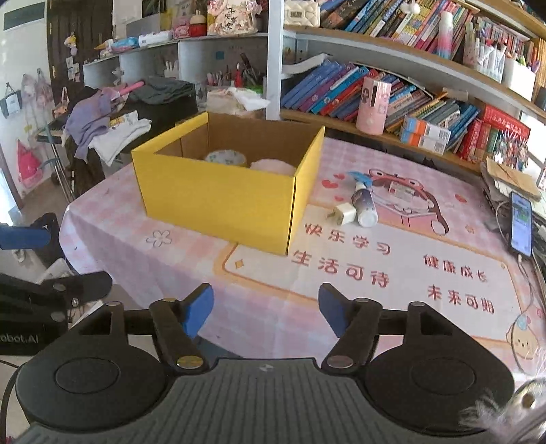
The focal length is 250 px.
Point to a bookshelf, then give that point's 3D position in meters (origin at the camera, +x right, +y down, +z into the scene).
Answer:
[392,96], at (0.386, -0.397, 0.623)

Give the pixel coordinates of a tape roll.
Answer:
[226,158]

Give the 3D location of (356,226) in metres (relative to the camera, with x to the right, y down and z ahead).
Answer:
(0.147, -0.002, 0.393)

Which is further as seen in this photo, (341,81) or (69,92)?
(69,92)

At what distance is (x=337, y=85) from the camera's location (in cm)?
68.3

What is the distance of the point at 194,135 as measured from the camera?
45.4cm

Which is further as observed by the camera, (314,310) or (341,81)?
(341,81)

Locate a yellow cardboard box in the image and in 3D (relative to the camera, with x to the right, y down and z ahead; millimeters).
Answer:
(218, 202), at (-58, -33, 316)

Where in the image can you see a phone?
[521, 219]

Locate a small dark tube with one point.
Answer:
(363,205)

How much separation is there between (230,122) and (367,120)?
409mm

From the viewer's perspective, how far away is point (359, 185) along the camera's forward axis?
0.454m

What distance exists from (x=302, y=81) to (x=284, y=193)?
0.633 m

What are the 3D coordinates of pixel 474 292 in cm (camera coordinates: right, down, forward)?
(32.2, 10.0, 28.4)

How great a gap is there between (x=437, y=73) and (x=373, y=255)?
0.776m

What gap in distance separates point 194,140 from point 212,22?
566 millimetres

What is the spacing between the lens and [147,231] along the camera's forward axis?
0.366m

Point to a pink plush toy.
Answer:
(273, 166)

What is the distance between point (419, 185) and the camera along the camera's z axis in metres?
0.522

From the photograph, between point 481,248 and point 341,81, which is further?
point 341,81

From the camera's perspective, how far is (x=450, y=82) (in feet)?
1.979

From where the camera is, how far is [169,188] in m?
0.333

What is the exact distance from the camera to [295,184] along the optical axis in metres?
0.267
